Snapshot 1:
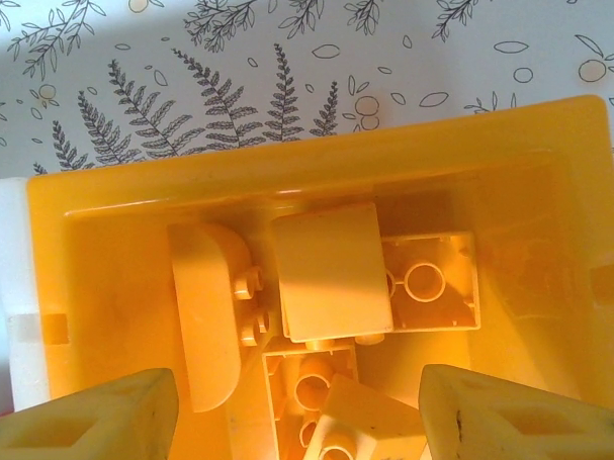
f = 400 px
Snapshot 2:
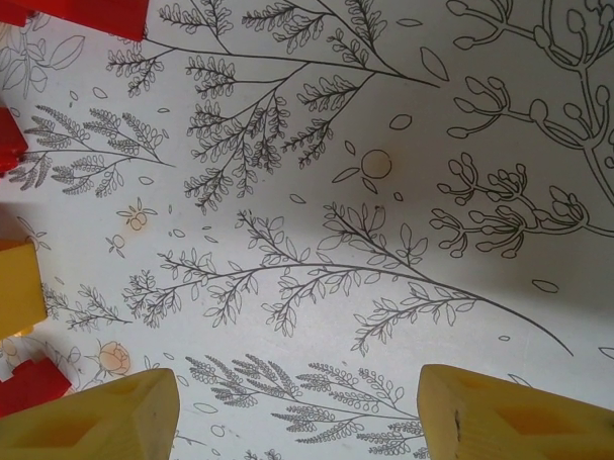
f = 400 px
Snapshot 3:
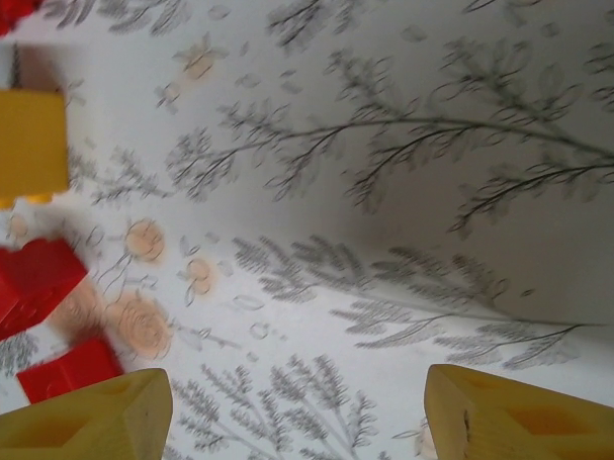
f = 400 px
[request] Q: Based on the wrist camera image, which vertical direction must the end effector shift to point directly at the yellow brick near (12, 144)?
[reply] up
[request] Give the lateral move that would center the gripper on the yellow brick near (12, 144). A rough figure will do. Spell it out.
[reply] ten centimetres left
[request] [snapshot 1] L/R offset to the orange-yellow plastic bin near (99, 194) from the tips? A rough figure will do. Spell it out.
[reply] four centimetres left
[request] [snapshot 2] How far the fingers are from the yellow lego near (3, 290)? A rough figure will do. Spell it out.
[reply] fifteen centimetres
